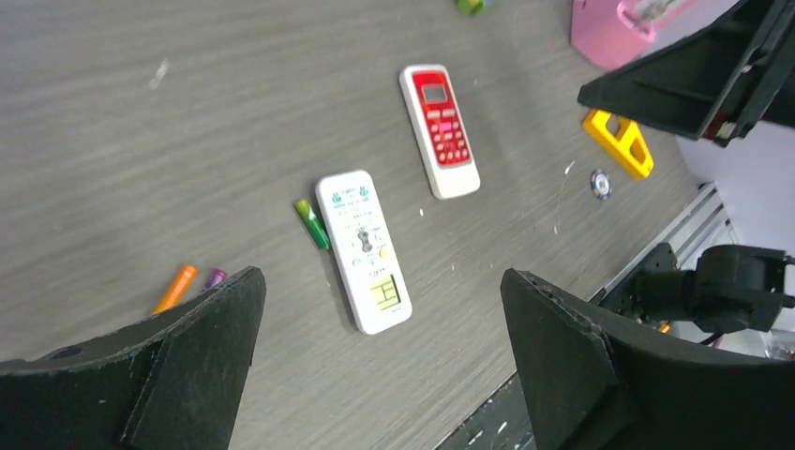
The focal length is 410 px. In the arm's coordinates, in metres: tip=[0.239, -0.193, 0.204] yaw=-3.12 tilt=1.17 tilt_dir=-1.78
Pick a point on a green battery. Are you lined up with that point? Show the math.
Green battery: pixel (307, 215)
Where the gripper would land, going straight down: (275, 301)
Offset right in the image ≈ 0.018 m
Offset up in the image ≈ 0.069 m
Image right, in the arm's axes = (cos(yaw), sin(yaw)) = (cos(-3.12), sin(-3.12)) = (-1.000, -0.022)
Image up, in the arm's axes = (-sin(yaw), cos(yaw)) = (0.022, -1.000)
Move = offset right × image right + offset up × image up = 0.018 × (-1.000, -0.022) + 0.069 × (0.022, -1.000) = (-0.016, -0.069) m
Target = tip + move = (0.239, -0.193) + (-0.016, -0.069) = (0.223, -0.262) m
Length of the move = √((-0.016)² + (-0.069)²) = 0.071 m
Lined up (within 0.02 m)? 0.071 ≥ 0.02, so no
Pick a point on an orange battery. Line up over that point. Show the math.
Orange battery: pixel (180, 283)
Where the gripper would land, going straight down: (275, 301)
Offset right in the image ≈ -0.067 m
Offset up in the image ≈ 0.009 m
Image right, in the arm's axes = (cos(yaw), sin(yaw)) = (cos(-3.12), sin(-3.12)) = (-1.000, -0.022)
Image up, in the arm's axes = (-sin(yaw), cos(yaw)) = (0.022, -1.000)
Move = offset right × image right + offset up × image up = -0.067 × (-1.000, -0.022) + 0.009 × (0.022, -1.000) = (0.067, -0.008) m
Target = tip + move = (0.239, -0.193) + (0.067, -0.008) = (0.306, -0.201) m
Length of the move = √(0.067² + (-0.008)²) = 0.067 m
Already lined up (within 0.02 m)? 0.067 ≥ 0.02, so no
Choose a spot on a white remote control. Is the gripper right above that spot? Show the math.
White remote control: pixel (349, 203)
Where the gripper would land, going straight down: (275, 301)
Offset right in the image ≈ 0.049 m
Offset up in the image ≈ 0.079 m
Image right, in the arm's axes = (cos(yaw), sin(yaw)) = (cos(-3.12), sin(-3.12)) = (-1.000, -0.022)
Image up, in the arm's axes = (-sin(yaw), cos(yaw)) = (0.022, -1.000)
Move = offset right × image right + offset up × image up = 0.049 × (-1.000, -0.022) + 0.079 × (0.022, -1.000) = (-0.047, -0.080) m
Target = tip + move = (0.239, -0.193) + (-0.047, -0.080) = (0.192, -0.273) m
Length of the move = √((-0.047)² + (-0.080)²) = 0.093 m
Lined up (within 0.02 m)? 0.093 ≥ 0.02, so no
